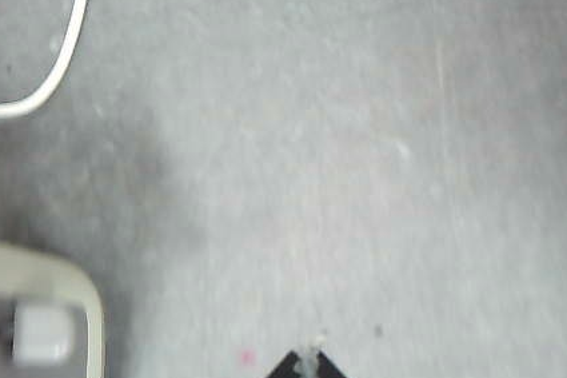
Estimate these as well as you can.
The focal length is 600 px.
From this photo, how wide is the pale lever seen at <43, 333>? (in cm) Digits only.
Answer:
3
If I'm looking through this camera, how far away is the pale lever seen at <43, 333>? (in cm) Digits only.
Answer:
27
